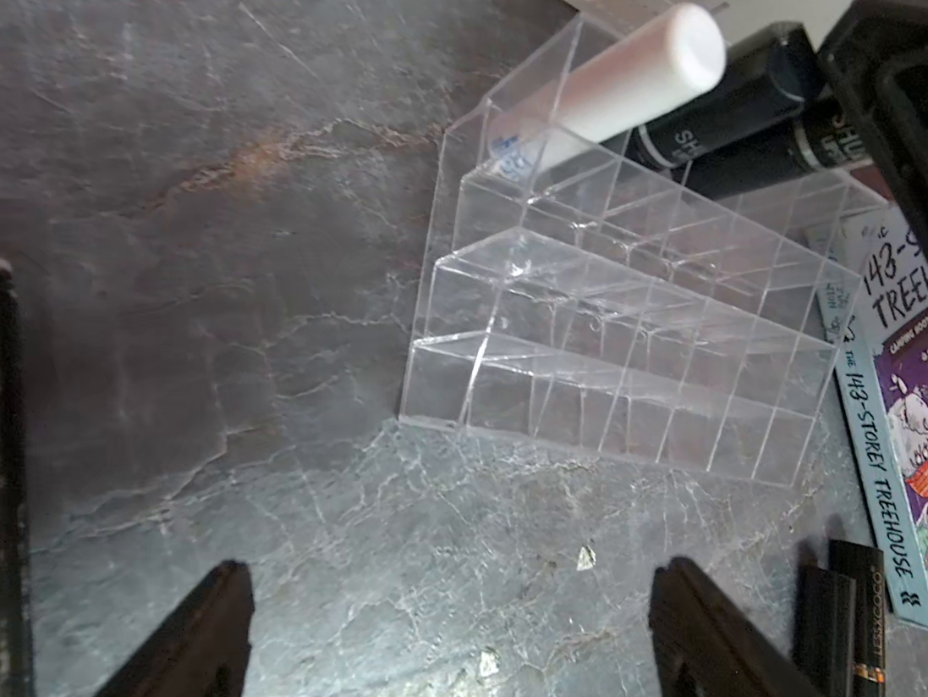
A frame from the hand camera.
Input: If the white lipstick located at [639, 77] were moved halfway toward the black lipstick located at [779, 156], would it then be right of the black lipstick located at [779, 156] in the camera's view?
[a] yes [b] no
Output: [b]
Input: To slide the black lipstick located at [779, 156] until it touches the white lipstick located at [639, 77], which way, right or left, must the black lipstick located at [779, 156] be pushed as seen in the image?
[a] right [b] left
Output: [b]
